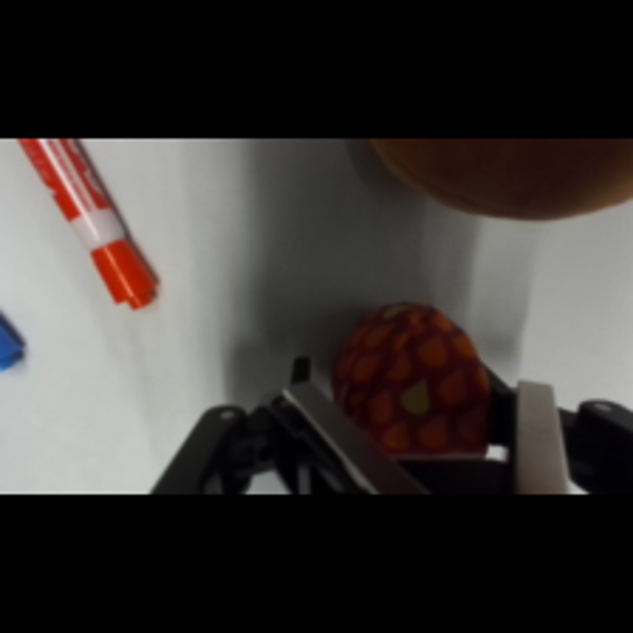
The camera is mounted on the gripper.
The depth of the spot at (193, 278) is 154 millimeters.
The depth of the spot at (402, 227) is 151 millimeters.
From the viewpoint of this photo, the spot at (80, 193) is 132 millimeters away.
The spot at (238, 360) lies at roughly 165 millimeters from the camera.
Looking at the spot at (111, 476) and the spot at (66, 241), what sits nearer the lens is the spot at (66, 241).
